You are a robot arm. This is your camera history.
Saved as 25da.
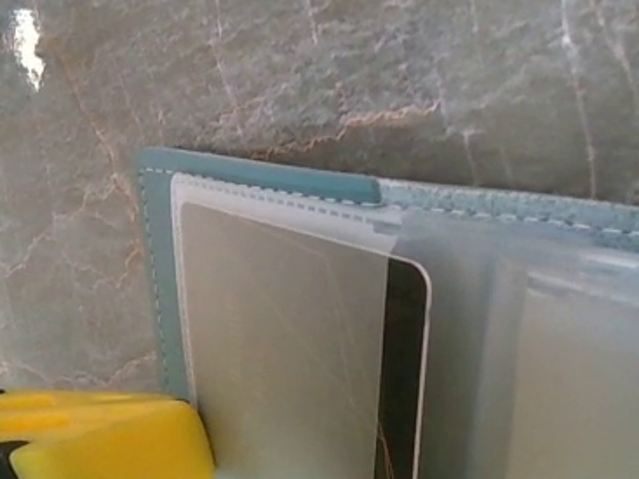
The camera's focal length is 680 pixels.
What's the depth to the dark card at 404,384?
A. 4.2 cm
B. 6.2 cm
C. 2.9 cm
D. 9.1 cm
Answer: D
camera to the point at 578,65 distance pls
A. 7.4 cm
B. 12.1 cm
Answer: A
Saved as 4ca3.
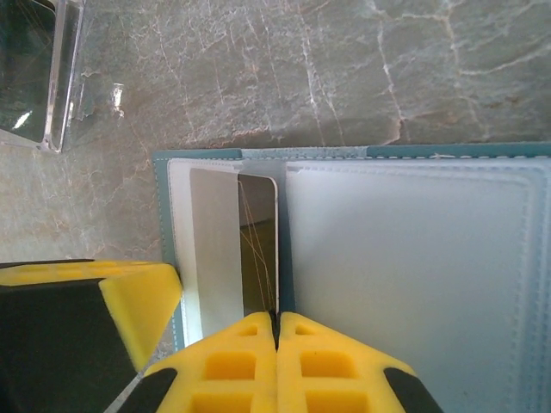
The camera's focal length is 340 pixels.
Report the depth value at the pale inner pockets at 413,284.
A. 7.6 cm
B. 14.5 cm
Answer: A
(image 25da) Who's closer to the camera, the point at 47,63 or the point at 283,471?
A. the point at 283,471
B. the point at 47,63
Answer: A
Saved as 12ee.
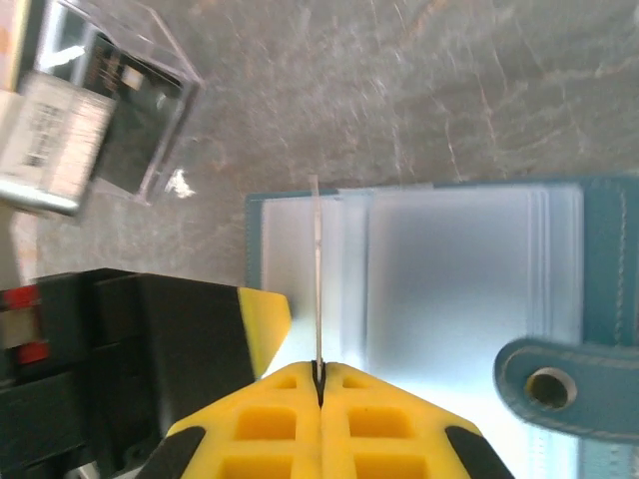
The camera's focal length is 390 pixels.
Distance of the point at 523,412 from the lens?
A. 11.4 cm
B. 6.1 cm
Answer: A
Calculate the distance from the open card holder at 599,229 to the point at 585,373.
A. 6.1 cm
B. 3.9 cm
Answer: B
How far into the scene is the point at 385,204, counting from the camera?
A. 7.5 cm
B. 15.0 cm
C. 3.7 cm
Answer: B
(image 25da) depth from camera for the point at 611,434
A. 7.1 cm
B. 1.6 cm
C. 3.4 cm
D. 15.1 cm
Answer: A
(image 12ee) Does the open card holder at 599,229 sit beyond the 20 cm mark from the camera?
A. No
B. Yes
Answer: A
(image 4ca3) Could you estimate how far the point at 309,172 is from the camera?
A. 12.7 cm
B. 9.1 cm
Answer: B
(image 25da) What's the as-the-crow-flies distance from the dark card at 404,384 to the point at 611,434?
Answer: 2.9 cm
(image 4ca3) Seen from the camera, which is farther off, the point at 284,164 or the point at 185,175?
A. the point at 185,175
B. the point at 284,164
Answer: A
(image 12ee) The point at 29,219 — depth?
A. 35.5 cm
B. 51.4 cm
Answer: B
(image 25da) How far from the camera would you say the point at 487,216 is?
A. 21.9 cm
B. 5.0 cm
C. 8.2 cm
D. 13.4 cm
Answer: C
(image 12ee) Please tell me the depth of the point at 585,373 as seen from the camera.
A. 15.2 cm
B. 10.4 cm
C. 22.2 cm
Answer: B
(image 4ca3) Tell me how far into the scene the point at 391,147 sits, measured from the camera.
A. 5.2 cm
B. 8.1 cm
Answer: B
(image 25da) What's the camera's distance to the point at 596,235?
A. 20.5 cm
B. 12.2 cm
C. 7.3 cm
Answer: C
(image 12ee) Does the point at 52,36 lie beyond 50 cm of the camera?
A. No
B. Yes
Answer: A
